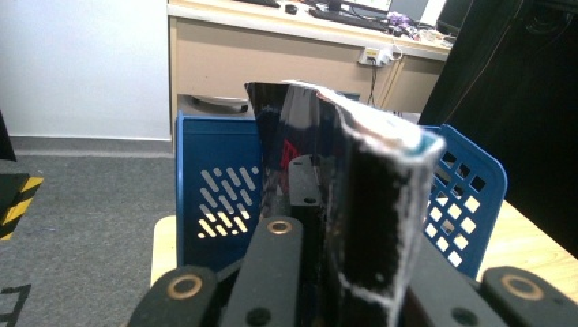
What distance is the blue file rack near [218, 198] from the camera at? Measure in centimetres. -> About 26cm from the camera.
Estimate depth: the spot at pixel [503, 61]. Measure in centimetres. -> Maybe 137cm.
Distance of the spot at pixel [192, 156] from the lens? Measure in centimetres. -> 23cm, roughly.
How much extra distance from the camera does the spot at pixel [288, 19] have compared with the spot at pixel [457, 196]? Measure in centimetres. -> Something like 109cm.
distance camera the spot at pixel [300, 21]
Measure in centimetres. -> 140cm from the camera.
